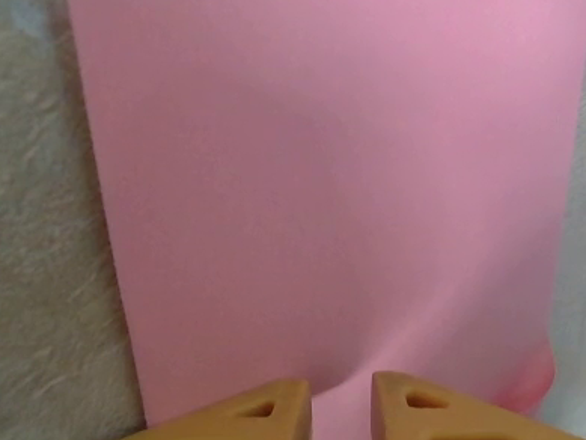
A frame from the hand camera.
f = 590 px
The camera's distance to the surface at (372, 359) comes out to 103 mm.
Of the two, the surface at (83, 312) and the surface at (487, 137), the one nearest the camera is the surface at (83, 312).
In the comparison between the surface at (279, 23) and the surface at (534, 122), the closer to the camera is the surface at (279, 23).
